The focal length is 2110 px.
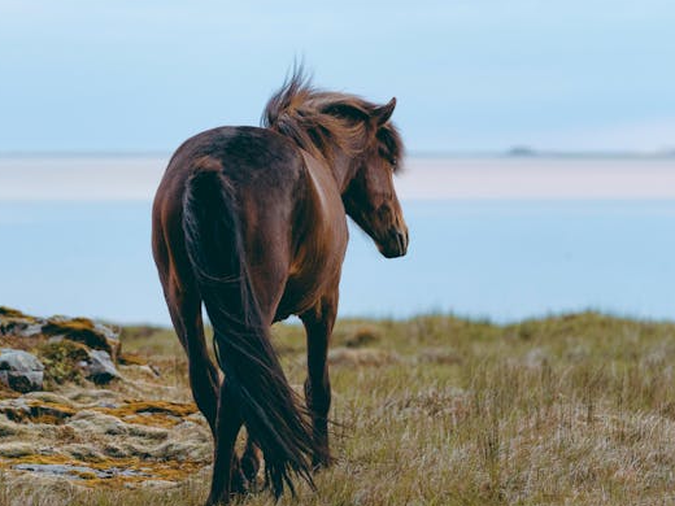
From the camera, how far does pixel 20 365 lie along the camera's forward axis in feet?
59.8

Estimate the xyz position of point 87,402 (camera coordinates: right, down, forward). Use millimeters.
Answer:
(-2106, 1264, 17728)

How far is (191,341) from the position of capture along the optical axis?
12136mm

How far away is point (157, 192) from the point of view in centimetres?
1235

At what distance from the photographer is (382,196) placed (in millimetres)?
15707

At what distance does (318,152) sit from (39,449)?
9.50ft

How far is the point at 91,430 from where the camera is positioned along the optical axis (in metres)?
15.9

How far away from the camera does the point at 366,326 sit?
33037 millimetres

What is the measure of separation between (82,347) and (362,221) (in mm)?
4895

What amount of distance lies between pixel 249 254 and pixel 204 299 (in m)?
0.34

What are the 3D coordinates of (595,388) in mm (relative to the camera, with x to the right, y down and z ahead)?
(2382, 1254, 19569)

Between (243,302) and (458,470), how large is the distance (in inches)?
103

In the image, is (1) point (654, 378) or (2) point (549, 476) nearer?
(2) point (549, 476)

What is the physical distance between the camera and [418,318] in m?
35.1

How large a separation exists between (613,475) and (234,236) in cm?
330

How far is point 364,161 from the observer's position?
15.3m

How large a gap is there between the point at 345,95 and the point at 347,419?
2928 mm

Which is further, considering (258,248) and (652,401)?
(652,401)

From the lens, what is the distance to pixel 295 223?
1216 centimetres

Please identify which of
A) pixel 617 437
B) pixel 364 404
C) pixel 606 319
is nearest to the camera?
pixel 617 437

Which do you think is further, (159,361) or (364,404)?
(159,361)

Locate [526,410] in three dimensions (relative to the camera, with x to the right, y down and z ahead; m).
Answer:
(1.55, 1.29, 17.36)

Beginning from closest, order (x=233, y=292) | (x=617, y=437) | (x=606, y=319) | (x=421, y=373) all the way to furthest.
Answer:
(x=233, y=292)
(x=617, y=437)
(x=421, y=373)
(x=606, y=319)
